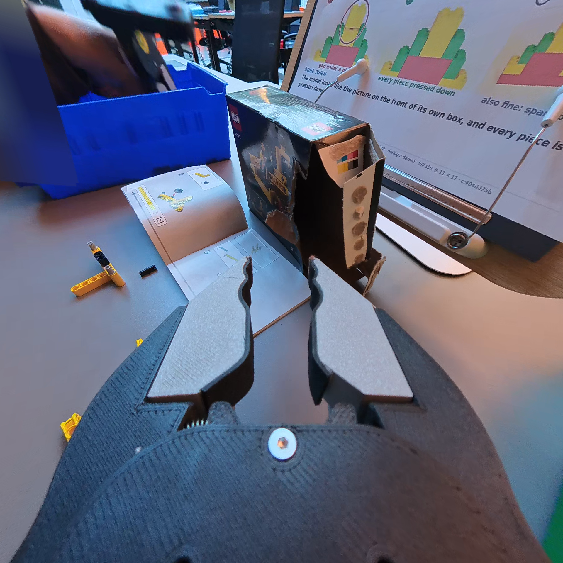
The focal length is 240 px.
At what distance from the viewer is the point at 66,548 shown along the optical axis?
0.122 ft

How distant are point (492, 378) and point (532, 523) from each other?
0.248 ft

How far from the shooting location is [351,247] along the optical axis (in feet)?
0.542

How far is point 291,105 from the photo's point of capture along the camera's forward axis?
7.23 inches

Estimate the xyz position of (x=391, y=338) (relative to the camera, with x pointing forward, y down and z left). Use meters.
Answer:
(0.080, 0.019, -0.037)

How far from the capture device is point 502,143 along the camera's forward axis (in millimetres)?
150

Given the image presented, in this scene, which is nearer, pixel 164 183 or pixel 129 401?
pixel 129 401

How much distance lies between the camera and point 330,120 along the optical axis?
156 mm

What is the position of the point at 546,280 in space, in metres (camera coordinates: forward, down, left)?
(0.144, -0.001, -0.161)

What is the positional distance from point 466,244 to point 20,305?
0.371 m

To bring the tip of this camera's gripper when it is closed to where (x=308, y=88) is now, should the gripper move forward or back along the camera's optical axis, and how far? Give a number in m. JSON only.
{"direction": "forward", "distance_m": 0.101}

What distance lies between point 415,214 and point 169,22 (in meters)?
0.406

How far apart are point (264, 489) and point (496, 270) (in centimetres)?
19.4

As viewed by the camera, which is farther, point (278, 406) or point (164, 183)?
point (164, 183)

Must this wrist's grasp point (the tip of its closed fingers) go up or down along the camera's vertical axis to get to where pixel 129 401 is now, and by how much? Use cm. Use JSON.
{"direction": "down", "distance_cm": 4.5}

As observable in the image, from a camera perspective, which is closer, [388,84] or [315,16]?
[388,84]

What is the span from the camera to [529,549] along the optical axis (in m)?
0.040

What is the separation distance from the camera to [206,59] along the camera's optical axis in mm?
4571

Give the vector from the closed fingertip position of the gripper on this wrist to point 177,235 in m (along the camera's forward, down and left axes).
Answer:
(0.089, -0.034, 0.106)

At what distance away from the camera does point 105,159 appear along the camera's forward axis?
1.054 ft

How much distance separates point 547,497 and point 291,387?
14.9cm

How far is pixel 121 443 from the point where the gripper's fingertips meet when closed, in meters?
0.117

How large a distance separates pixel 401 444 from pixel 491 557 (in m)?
0.017

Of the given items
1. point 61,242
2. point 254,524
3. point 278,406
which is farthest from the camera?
point 61,242

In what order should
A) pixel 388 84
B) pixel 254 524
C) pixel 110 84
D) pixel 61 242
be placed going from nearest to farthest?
pixel 254 524
pixel 388 84
pixel 61 242
pixel 110 84

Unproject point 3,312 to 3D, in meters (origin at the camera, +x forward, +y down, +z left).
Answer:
(0.213, 0.028, 0.250)

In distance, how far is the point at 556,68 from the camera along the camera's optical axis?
0.132 meters
